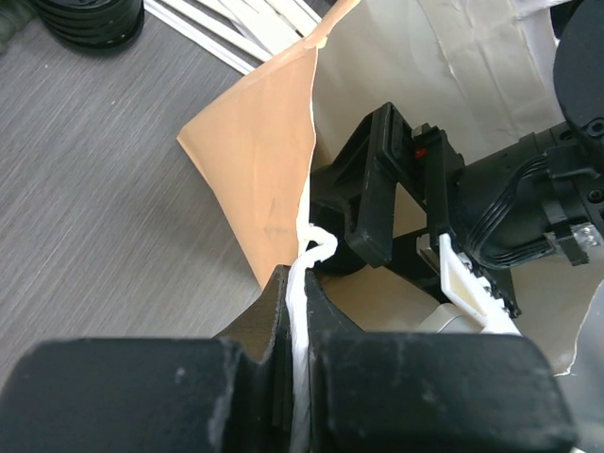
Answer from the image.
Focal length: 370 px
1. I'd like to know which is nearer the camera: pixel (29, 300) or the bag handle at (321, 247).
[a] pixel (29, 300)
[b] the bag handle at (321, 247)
[b] the bag handle at (321, 247)
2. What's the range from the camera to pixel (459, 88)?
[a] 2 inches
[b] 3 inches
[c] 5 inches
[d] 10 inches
[d] 10 inches
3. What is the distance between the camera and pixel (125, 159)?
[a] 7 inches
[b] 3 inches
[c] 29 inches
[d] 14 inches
[d] 14 inches
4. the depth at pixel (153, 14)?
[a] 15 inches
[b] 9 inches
[a] 15 inches
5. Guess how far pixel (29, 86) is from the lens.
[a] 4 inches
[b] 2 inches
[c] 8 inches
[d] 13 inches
[d] 13 inches
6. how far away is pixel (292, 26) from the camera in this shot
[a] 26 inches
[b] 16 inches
[b] 16 inches
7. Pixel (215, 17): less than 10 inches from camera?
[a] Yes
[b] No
[b] No
